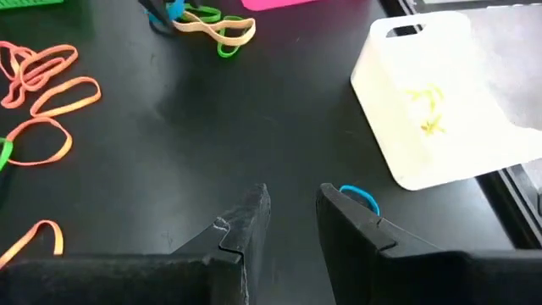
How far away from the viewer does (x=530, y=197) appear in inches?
12.66

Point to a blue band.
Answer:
[360, 196]

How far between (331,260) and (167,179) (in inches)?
9.64

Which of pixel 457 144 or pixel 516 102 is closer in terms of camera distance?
pixel 457 144

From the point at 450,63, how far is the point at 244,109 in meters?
0.271

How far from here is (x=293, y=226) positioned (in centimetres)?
29.3

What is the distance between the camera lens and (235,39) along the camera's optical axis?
360mm

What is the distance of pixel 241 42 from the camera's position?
1.203ft

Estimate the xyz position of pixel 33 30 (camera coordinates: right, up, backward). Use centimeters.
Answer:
(-29.7, 15.1, -34.4)

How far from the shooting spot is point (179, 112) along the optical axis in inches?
12.87

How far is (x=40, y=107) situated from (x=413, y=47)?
1.495 feet

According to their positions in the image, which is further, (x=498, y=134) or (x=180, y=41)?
(x=180, y=41)

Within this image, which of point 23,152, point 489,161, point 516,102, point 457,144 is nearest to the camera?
point 489,161

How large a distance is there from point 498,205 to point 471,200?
3.3 cm

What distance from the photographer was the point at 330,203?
8.5cm

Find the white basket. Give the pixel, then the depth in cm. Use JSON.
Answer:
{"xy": [440, 93], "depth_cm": 36.7}

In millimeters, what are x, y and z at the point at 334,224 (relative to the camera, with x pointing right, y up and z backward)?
(19, -22, -83)

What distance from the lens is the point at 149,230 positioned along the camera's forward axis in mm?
274

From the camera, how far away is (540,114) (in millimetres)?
1504
